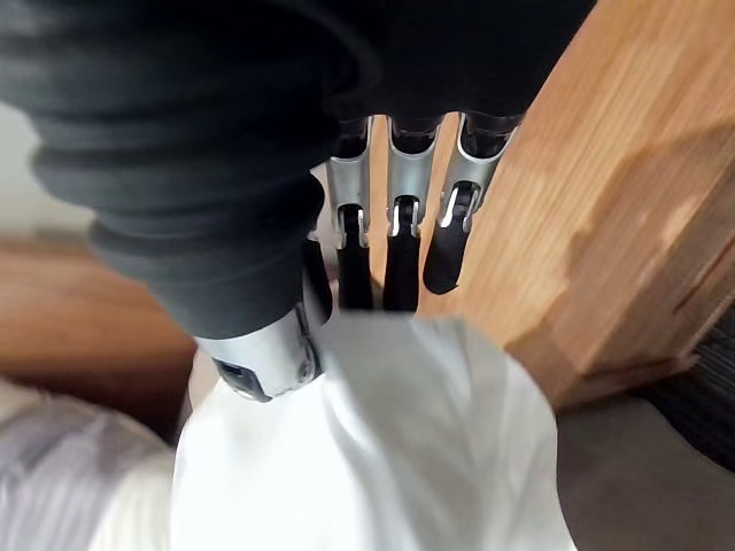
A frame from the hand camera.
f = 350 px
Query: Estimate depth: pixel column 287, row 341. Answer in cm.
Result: 7.2 cm
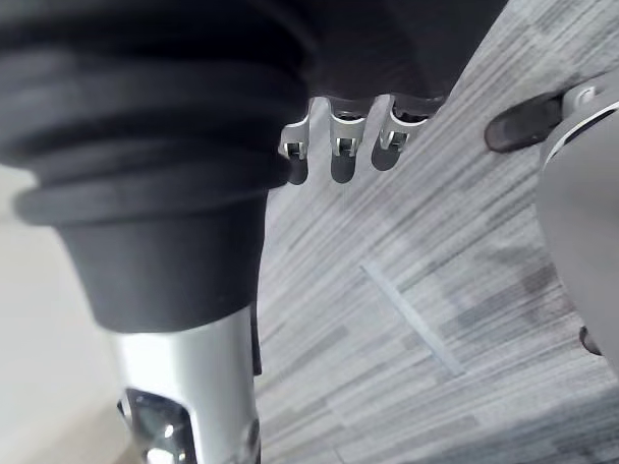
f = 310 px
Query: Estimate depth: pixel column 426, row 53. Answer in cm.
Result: 8.5 cm
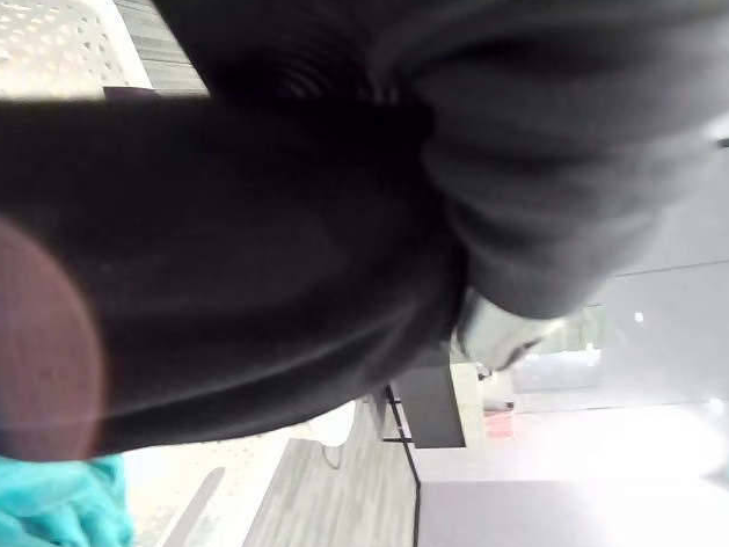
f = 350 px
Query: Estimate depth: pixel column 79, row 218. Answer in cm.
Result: 8.8 cm
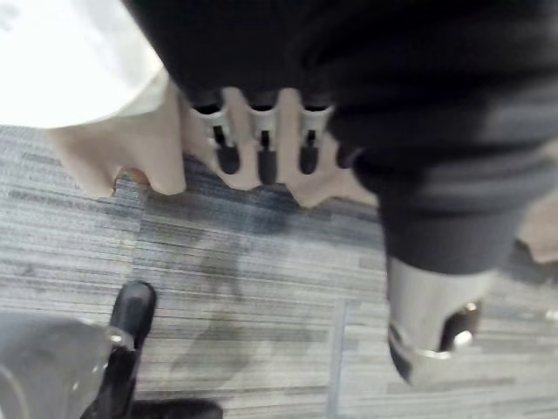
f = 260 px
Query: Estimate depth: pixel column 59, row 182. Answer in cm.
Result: 47.1 cm
